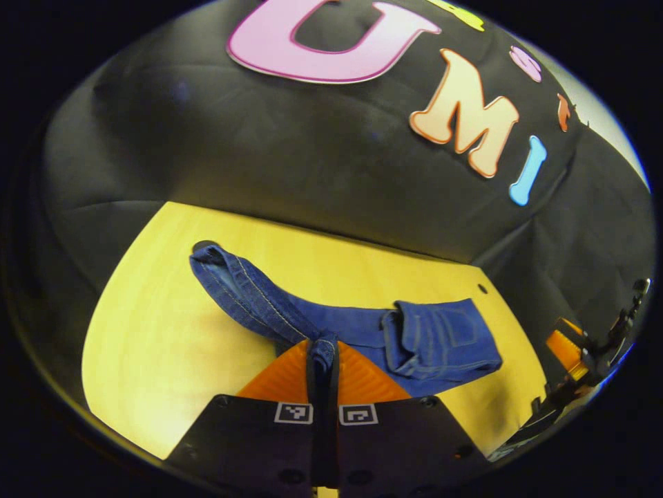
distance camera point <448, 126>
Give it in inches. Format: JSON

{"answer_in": 13.8}

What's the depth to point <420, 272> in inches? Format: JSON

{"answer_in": 23.1}

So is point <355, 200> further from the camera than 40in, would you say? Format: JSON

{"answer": false}

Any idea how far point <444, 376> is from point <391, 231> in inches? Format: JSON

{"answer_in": 16.2}

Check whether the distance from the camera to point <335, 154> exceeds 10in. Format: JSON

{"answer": true}

